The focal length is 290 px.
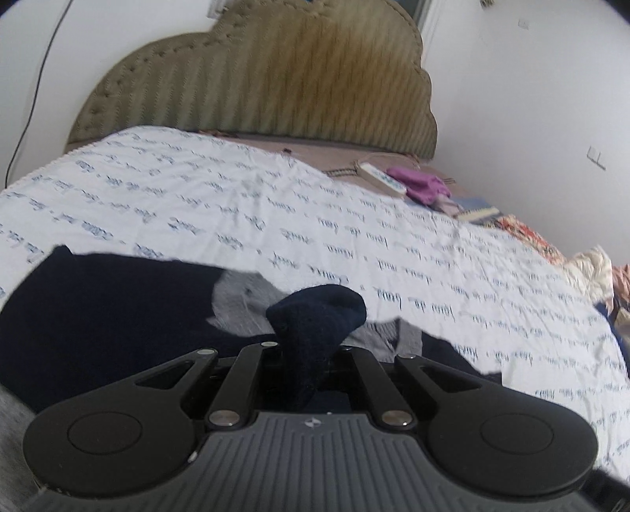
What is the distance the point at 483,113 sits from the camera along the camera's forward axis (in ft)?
5.359

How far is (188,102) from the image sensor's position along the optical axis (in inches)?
28.50

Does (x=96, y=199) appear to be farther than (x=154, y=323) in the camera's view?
Yes

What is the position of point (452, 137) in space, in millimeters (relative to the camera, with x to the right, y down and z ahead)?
(1071, -983, 1869)

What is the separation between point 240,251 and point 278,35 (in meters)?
0.852

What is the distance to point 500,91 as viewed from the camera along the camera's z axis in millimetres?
1480

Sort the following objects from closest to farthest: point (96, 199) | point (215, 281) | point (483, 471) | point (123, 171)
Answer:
point (483, 471)
point (215, 281)
point (96, 199)
point (123, 171)

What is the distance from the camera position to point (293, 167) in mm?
600

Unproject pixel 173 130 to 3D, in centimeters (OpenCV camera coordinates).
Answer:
(-31.5, -32.6, 59.0)

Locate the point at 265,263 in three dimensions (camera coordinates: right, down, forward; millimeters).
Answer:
(-47, -8, 329)

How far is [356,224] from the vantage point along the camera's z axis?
484 mm

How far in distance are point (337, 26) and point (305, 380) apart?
120.8 cm

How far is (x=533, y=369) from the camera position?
30.7 centimetres

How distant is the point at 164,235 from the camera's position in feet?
1.019

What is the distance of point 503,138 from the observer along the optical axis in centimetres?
159.5

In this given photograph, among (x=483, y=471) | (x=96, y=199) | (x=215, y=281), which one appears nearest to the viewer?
(x=483, y=471)

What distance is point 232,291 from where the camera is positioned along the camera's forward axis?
0.266 metres

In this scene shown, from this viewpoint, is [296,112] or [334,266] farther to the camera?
[296,112]

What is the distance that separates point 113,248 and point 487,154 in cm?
222.1

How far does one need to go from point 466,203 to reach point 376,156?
0.483 meters

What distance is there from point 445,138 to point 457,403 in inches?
91.75

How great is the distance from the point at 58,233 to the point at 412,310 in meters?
0.427

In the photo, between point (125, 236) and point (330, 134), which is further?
point (330, 134)
